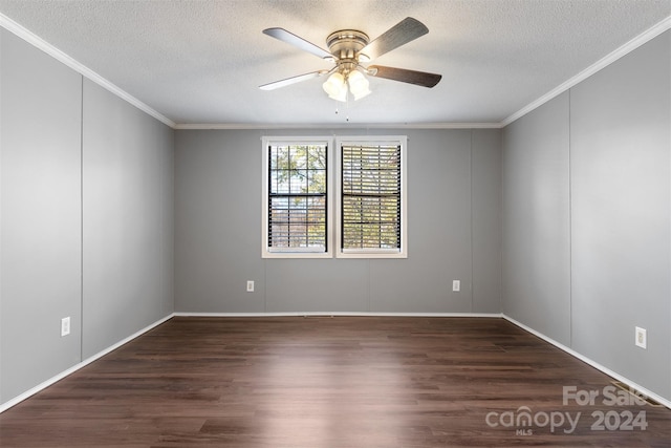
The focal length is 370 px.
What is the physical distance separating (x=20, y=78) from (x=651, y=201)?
4.13 m

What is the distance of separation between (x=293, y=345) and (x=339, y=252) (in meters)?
1.46

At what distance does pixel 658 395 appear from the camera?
7.60 feet

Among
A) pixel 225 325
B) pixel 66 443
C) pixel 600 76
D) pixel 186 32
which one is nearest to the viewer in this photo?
pixel 66 443

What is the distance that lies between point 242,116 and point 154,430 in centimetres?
322

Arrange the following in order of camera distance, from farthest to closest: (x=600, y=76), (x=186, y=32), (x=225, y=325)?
(x=225, y=325)
(x=600, y=76)
(x=186, y=32)

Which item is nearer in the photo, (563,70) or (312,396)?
(312,396)

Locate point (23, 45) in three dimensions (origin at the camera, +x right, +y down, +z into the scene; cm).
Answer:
(-202, -115, 237)

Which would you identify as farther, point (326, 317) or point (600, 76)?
point (326, 317)

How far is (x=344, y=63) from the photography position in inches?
94.3

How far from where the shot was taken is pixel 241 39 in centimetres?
246

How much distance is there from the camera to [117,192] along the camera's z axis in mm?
3424

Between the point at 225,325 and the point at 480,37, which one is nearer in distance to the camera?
the point at 480,37

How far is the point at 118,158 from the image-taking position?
344 centimetres

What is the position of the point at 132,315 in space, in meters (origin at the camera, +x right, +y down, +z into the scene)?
(-2.03, 0.91, 3.67)

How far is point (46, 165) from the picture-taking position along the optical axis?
253 cm

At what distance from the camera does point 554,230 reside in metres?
3.45

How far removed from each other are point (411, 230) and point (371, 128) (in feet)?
4.46

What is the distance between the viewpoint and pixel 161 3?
81.8 inches

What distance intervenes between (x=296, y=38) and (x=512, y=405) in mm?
2505

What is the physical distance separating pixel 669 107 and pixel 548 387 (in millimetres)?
1943

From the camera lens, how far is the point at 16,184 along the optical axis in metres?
2.28

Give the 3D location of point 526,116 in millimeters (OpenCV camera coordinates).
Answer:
(2047, -1144, 3920)
